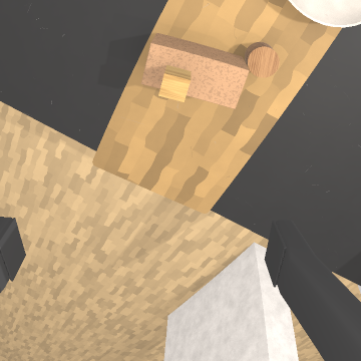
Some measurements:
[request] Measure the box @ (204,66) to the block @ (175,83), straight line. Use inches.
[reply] approx. 1.9 in
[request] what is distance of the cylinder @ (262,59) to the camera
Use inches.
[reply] approx. 15.5 in
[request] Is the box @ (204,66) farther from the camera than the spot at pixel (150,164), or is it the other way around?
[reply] the spot at pixel (150,164)
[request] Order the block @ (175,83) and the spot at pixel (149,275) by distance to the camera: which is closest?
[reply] the block @ (175,83)
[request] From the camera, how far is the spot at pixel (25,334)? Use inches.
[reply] approx. 91.7 in
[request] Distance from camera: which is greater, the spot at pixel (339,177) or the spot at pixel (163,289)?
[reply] the spot at pixel (163,289)
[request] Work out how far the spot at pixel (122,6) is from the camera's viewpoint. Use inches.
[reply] approx. 15.2 in
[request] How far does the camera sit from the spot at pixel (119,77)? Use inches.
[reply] approx. 17.6 in
